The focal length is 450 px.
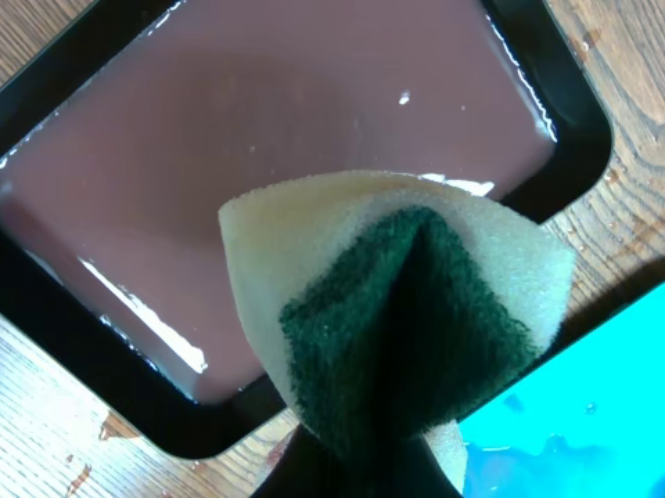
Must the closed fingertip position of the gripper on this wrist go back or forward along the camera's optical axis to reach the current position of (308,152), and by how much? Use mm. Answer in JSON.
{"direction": "forward", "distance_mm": 134}

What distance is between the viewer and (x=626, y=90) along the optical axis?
0.227 metres

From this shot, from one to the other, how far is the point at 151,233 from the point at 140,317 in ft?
0.163

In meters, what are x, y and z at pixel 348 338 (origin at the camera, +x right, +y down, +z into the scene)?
(0.002, 0.012, 0.062)

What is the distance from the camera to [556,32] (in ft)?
0.591

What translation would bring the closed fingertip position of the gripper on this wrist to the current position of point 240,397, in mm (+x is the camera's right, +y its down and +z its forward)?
(-58, 54, 173)

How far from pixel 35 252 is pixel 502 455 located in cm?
30.5

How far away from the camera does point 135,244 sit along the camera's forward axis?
0.241m

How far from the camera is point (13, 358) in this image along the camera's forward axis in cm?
26.4

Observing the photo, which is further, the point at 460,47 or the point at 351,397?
the point at 460,47

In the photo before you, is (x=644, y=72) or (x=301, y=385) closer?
(x=301, y=385)

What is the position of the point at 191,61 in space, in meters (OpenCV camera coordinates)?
(-0.066, -0.088, 0.215)

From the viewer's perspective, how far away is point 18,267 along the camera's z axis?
0.233m

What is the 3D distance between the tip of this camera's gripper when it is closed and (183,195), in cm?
17.1

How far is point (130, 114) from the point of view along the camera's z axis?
0.221m

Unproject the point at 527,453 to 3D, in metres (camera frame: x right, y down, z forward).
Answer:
(0.131, 0.137, 0.293)

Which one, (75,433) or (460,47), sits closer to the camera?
(460,47)

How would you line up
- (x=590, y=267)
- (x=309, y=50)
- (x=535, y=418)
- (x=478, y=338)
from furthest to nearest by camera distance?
1. (x=535, y=418)
2. (x=590, y=267)
3. (x=309, y=50)
4. (x=478, y=338)

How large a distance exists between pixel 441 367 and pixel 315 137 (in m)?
0.180

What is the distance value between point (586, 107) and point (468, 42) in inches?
2.50

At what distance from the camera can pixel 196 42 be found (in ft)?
0.696

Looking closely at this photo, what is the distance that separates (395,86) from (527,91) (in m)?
0.067

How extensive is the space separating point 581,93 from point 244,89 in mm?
155

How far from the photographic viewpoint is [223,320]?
0.255 m

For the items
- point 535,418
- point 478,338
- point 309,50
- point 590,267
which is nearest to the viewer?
point 478,338

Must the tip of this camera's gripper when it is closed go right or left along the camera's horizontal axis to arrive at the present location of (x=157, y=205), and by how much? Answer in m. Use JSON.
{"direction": "left", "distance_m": 0.093}

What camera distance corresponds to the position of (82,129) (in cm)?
22.1
